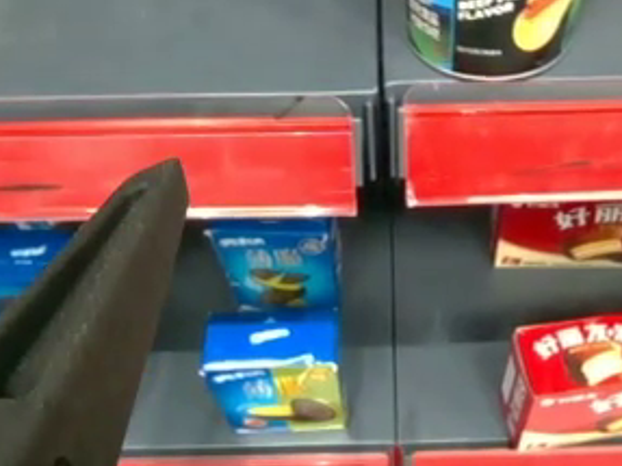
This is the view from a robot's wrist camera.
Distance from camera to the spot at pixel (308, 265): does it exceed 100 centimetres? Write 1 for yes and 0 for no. 0
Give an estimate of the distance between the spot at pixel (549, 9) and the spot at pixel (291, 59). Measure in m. 0.100 metres
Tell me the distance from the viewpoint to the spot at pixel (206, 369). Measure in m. 0.546 metres
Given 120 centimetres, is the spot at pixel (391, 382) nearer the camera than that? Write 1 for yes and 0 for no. 1
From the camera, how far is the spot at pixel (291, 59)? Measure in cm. 27.7 centimetres
